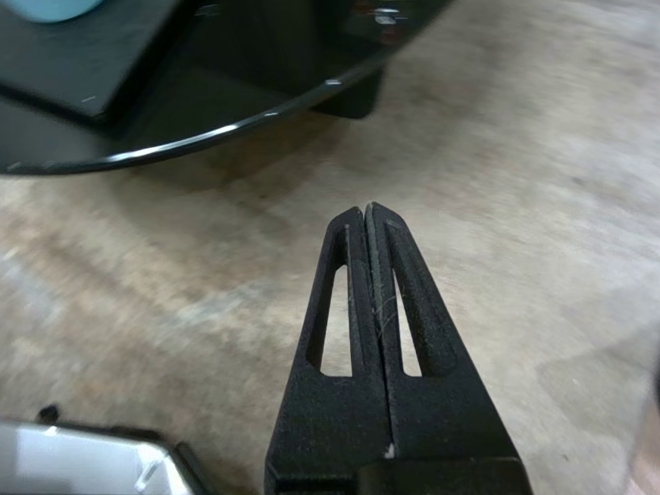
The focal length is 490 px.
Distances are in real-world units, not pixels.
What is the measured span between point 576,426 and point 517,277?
231 mm

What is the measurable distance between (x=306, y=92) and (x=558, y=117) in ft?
2.109

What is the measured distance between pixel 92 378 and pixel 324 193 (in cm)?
48.7

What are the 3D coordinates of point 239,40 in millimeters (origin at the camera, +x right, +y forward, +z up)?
(-85, 451, 192)

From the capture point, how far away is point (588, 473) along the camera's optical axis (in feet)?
2.227

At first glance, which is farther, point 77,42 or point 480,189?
point 480,189

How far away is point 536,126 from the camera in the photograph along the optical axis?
88.6 cm

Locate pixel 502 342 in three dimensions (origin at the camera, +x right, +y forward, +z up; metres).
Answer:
(0.261, 0.752, -0.145)

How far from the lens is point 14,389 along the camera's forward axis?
0.785m

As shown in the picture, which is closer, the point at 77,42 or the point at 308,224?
the point at 77,42

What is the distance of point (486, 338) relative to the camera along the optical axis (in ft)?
2.478

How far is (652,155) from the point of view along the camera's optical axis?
0.844m

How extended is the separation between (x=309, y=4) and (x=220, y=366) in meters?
0.540

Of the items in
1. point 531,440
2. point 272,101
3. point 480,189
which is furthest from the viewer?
point 480,189

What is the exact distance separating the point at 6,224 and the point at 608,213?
107.0cm

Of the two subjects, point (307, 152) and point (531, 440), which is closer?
point (531, 440)

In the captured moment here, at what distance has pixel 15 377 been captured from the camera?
79.2cm

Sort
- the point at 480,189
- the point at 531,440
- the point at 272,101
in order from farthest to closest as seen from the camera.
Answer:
the point at 480,189 → the point at 531,440 → the point at 272,101

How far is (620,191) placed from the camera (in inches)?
32.65

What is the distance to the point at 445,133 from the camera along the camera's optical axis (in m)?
0.892

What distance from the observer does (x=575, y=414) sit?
27.85 inches

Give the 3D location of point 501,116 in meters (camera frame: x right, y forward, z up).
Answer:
(0.311, 0.897, 0.240)

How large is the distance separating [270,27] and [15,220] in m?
0.713
